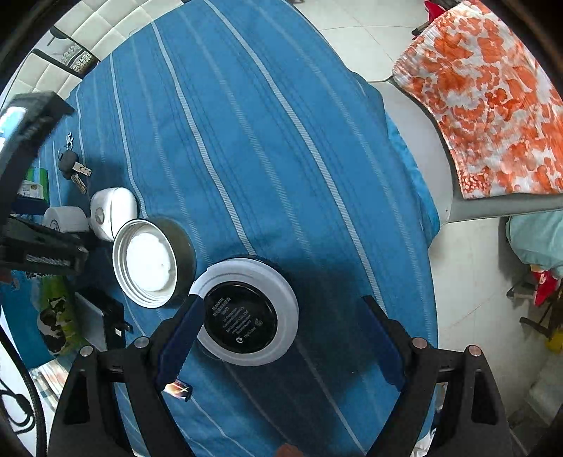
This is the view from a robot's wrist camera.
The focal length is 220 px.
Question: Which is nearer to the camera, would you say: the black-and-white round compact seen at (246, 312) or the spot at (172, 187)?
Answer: the black-and-white round compact seen at (246, 312)

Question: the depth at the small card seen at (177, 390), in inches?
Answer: 6.3 in

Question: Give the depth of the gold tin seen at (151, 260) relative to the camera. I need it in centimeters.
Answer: 13.2 cm

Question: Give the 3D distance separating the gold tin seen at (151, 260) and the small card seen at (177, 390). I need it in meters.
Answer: 0.141 m

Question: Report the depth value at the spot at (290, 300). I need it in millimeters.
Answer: 124 mm

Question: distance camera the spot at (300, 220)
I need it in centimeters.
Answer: 14.0 cm

